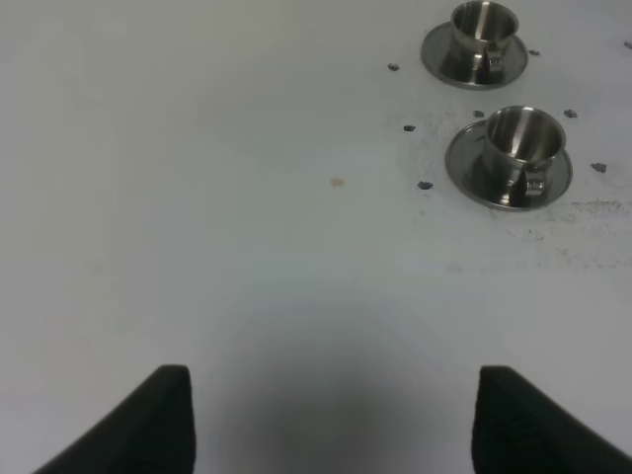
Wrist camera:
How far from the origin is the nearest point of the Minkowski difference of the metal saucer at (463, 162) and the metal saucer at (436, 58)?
About 50 millimetres
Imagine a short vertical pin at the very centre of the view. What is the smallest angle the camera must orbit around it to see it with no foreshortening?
About 55°
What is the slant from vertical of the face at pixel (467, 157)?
About 64°
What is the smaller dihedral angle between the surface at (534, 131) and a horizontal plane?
About 51°
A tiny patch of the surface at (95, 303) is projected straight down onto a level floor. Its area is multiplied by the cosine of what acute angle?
About 0°
